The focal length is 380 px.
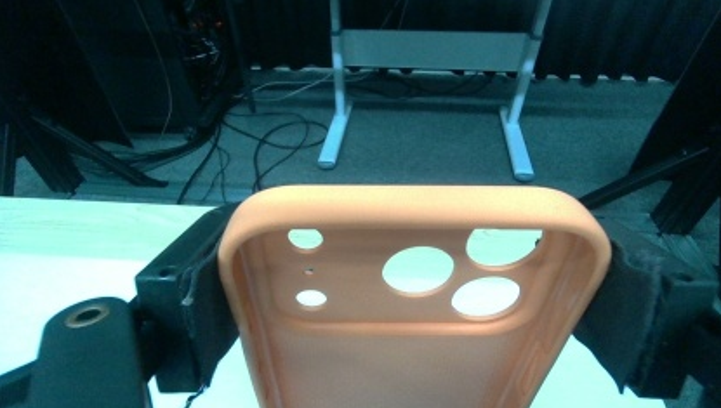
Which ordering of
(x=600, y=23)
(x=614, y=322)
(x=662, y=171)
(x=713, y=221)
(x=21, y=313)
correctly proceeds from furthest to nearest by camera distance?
(x=600, y=23)
(x=713, y=221)
(x=662, y=171)
(x=21, y=313)
(x=614, y=322)

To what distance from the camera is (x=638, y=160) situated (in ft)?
3.835

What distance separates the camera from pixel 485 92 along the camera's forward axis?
1.875 meters

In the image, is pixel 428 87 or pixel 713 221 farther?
pixel 428 87

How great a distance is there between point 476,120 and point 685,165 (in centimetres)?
79.5

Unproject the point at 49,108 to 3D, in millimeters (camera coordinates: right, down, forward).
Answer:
(-1030, -317, 1237)

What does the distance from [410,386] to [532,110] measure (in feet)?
6.227

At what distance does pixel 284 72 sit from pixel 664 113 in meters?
1.698

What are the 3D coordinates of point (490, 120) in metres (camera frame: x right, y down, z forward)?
(0.587, -0.376, 1.696)

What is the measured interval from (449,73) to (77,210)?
6.308 feet

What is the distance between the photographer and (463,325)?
3.54 inches

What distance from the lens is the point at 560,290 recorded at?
81 mm

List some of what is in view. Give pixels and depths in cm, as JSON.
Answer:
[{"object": "phone case", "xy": [409, 301], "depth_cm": 8.6}]

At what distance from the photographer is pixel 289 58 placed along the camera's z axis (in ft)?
6.702

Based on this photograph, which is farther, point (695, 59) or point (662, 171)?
point (662, 171)

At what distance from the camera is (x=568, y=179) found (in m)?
1.403

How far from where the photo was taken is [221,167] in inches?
58.33

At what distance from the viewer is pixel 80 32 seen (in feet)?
3.932
